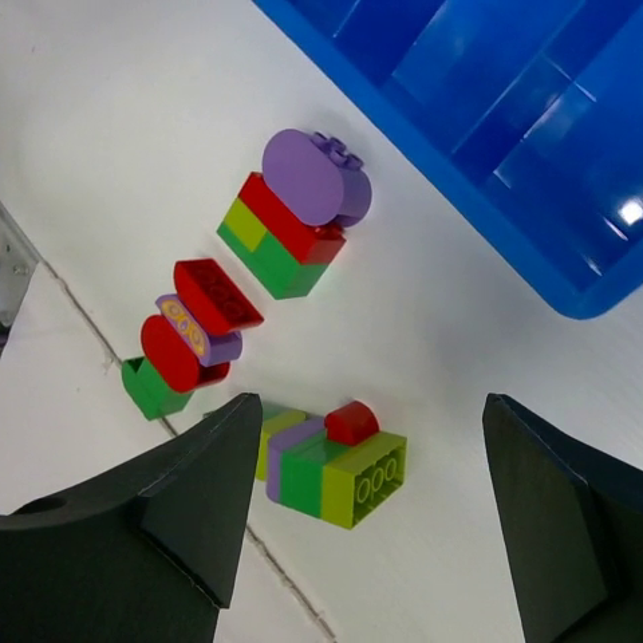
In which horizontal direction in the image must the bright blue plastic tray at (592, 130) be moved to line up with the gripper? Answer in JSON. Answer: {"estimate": "left"}
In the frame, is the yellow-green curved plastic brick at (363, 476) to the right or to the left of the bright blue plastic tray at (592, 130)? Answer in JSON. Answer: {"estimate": "left"}
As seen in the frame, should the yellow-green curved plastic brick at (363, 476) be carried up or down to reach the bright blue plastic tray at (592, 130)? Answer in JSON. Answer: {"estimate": "up"}
